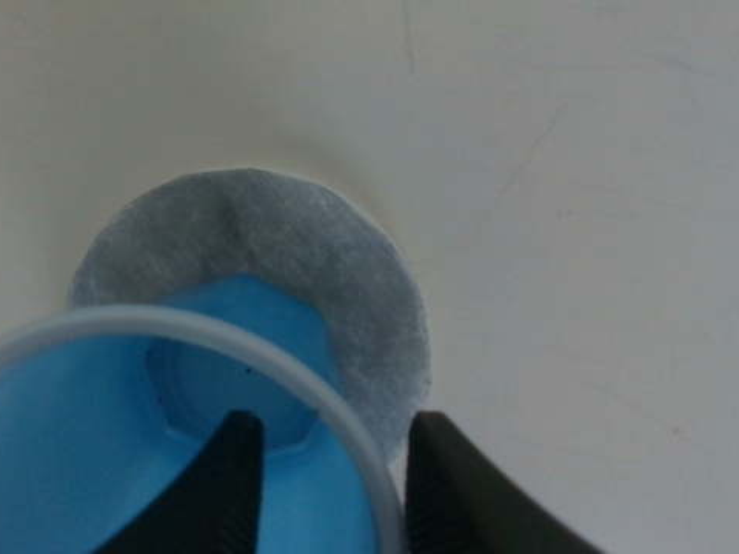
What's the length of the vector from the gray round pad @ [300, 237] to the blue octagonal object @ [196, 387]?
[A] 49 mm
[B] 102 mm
A
